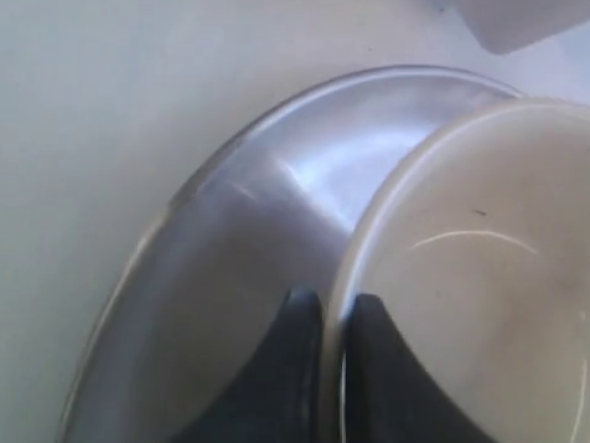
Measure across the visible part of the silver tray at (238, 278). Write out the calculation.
Physical size ≈ 16.2 cm
Opposite edges: (59, 434), (426, 67)
Size in the image = √((426 − 59)² + (434 − 67)²) = 519 px
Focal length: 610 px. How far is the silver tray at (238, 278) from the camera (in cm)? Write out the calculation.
Distance from the camera = focal length × physical size / size in the image = 610 × 16.2 / 519 = 19.0 cm
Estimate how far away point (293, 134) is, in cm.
19.1
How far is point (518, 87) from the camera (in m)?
0.279
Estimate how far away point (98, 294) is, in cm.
16.5
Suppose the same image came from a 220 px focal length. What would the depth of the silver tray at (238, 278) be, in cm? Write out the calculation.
Distance from the camera = focal length × physical size / size in the image = 220 × 16.2 / 519 = 6.9 cm
